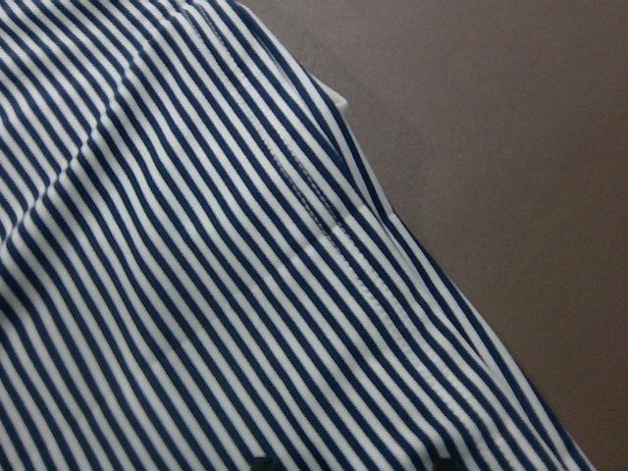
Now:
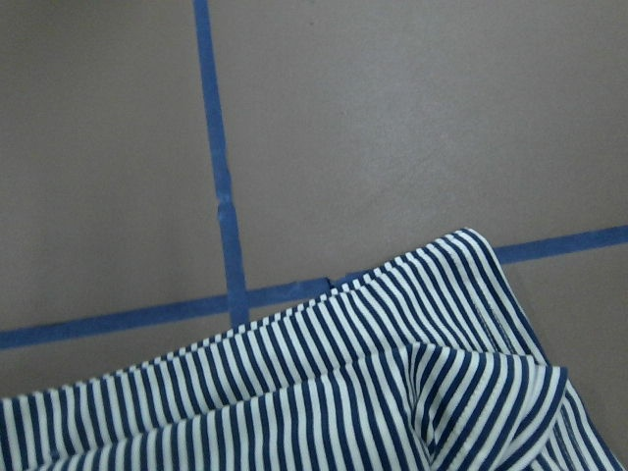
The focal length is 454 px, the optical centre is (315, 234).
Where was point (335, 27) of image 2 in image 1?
out of view
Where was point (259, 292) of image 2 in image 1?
out of view
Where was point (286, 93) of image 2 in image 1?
out of view
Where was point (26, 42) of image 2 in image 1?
out of view
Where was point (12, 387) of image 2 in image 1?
out of view
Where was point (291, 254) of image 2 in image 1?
out of view
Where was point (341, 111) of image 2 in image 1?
out of view
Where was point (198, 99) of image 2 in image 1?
out of view
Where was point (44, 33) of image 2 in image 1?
out of view
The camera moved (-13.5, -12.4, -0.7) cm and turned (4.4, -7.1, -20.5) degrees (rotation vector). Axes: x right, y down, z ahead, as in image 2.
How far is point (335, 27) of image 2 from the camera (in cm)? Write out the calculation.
Match in image 1: out of view, so can't triangulate
Depth by eye ≈ 30.9 cm
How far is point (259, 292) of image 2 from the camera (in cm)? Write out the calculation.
Match in image 1: out of view, so can't triangulate
Depth by eye ≈ 23.5 cm
